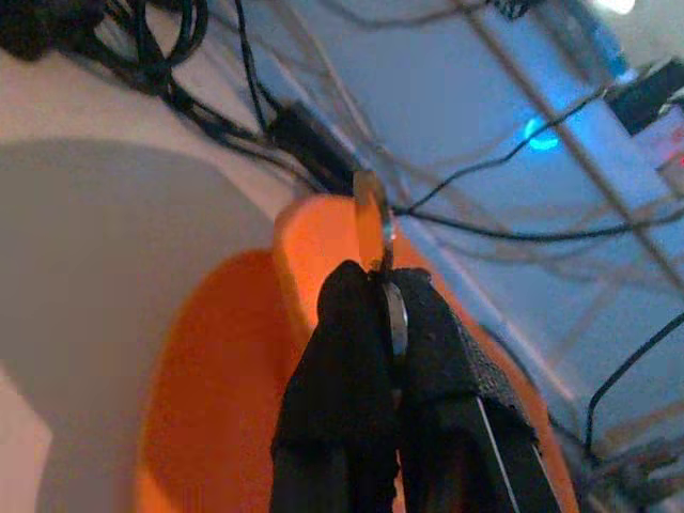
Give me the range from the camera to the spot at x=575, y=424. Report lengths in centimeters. 51.6
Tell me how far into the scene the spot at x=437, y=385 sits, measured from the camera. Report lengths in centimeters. 6.2
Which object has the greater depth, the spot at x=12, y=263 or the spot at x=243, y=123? spot at x=243, y=123
